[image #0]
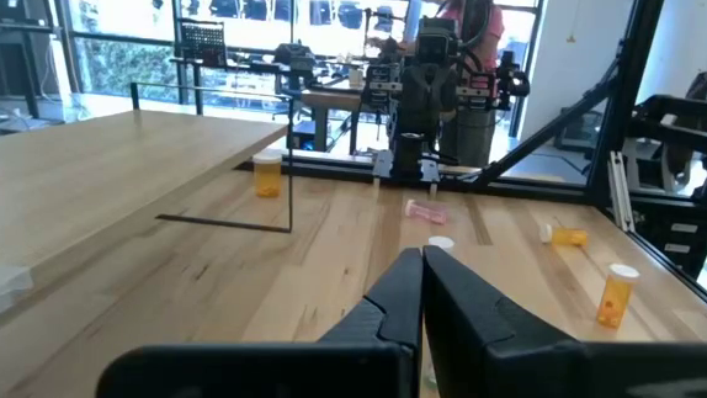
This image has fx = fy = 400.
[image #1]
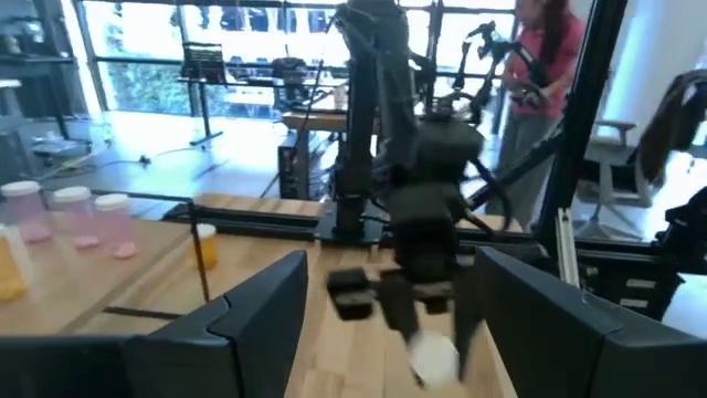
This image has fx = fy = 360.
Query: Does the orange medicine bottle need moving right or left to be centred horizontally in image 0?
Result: Left
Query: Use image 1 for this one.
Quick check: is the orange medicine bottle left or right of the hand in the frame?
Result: Left
